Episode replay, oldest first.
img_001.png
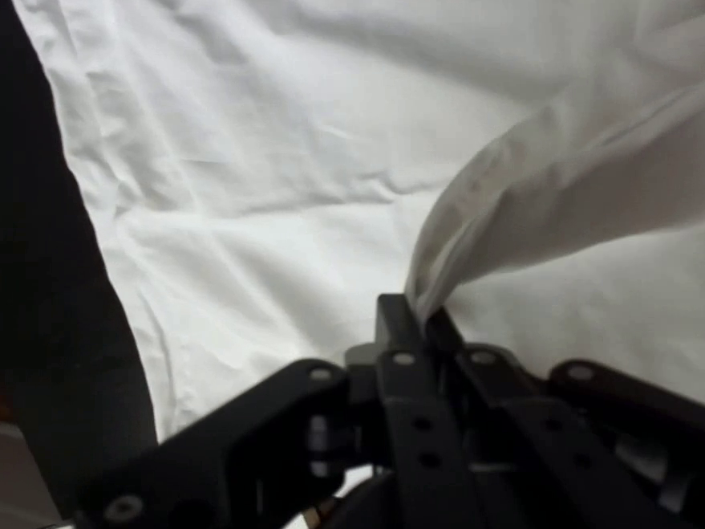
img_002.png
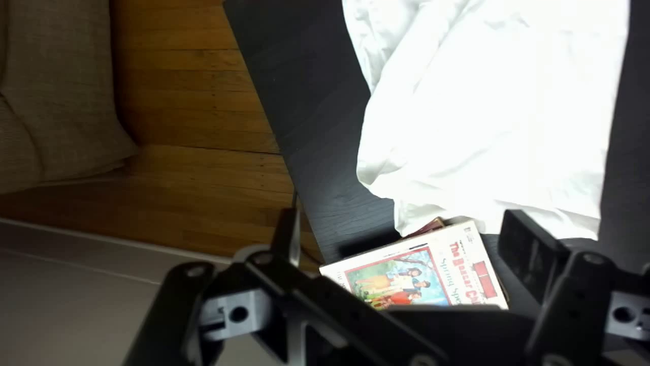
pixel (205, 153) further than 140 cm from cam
No.
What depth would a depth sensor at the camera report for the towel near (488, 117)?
Approximately 39.4 cm.
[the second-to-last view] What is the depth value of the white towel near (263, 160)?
Approximately 26.3 cm.
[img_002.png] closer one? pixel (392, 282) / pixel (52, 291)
Pixel (392, 282).
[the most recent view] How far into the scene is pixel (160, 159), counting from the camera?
Approximately 111.5 cm.
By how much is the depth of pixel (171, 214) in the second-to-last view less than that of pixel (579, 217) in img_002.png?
11.4 cm.
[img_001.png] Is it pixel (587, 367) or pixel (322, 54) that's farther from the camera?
Pixel (322, 54).
